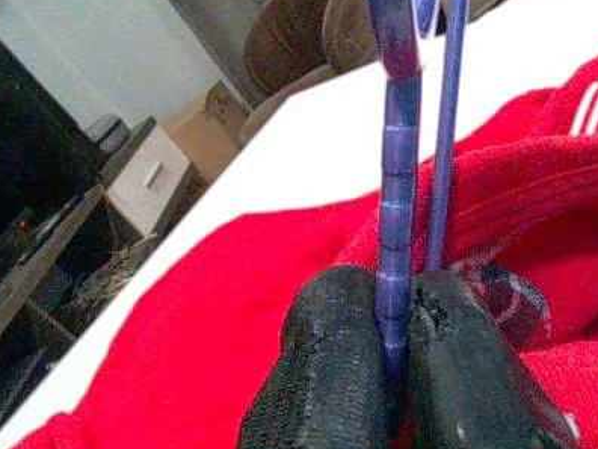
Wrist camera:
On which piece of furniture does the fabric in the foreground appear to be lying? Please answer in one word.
Table

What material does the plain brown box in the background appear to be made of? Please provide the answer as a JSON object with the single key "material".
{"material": "cardboard"}

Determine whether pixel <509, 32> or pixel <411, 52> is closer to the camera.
pixel <411, 52>

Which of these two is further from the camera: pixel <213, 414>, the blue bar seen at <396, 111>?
pixel <213, 414>

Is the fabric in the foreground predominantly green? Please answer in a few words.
No, it is red.

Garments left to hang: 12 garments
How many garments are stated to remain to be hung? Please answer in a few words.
12 garments

